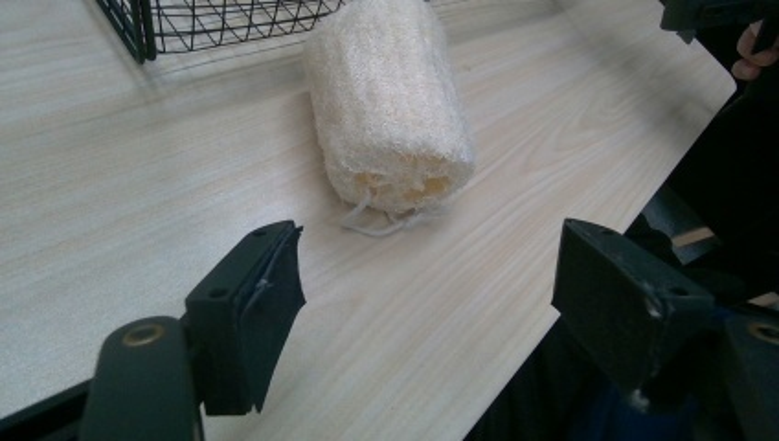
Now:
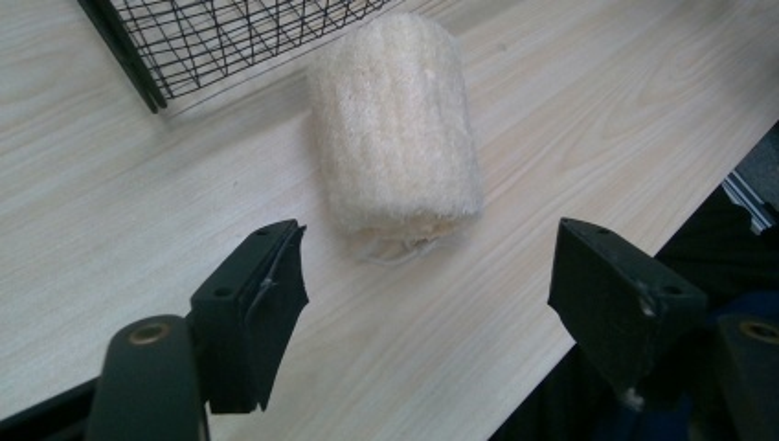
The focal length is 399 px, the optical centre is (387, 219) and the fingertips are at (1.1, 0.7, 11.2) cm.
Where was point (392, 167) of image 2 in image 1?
[398, 106]
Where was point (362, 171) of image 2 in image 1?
[369, 110]
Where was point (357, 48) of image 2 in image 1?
[362, 11]
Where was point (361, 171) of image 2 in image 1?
[367, 110]
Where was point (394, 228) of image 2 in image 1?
[388, 181]
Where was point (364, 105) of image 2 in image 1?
[369, 57]
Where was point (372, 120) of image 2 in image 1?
[376, 69]
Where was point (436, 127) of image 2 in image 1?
[435, 81]
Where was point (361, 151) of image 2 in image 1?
[367, 93]
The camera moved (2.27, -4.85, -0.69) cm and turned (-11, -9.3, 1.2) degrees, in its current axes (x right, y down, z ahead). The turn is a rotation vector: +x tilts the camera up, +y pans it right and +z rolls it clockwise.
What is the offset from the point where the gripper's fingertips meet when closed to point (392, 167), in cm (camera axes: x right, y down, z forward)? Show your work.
Same point in image 1: (398, 106)
Lens distortion: small
Corrected for the turn = (398, 106) rotated by (11, 9.3, -1.2) degrees = (464, 13)
Parallax in y = 13 - 167 = -154 px
Pixels from centre = 13 - 219 = -206 px
Depth = (focal length * move down - pixels from centre * move ahead) / parallax = (399 * (-4.85) - (-206) * (-0.69)) / (-154) = (-1935.15 - 142.14) / (-154) = -2077.29 / (-154) = 13.5 cm
Right of the camera = (x - centre x) * depth / focal length = (392 - 387) * 13.5 / 399 = 0.2 cm
Down from the camera = (y - centre y) * depth / focal length = (167 - 219) * 13.5 / 399 = -1.8 cm
From the fingertips = (right, down, depth) - fingertips = (0.2, -1.8, 13.5) - (1.1, 0.7, 11.2) = (-0.9, -2.5, 2.3) cm
If I closed now, would that point be between the fingertips? no
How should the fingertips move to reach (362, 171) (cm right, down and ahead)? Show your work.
Same point in image 1: (369, 110)
Lens distortion: small
Corrected for the turn = (369, 110) rotated by (11, 9.3, -1.2) degrees = (432, 21)
Parallax in y = 21 - 171 = -150 px
Pixels from centre = 21 - 219 = -198 px
Depth = (focal length * move down - pixels from centre * move ahead) / parallax = (399 * (-4.85) - (-198) * (-0.69)) / (-150) = (-1935.15 - 136.62) / (-150) = -2071.77 / (-150) = 13.8 cm
Right of the camera = (x - centre x) * depth / focal length = (362 - 387) * 13.8 / 399 = -0.9 cm
Down from the camera = (y - centre y) * depth / focal length = (171 - 219) * 13.8 / 399 = -1.7 cm
From the fingertips = (right, down, depth) - fingertips = (-0.9, -1.7, 13.8) - (1.1, 0.7, 11.2) = (-2.0, -2.4, 2.6) cm
If I closed now, would that point be between the fingertips? no
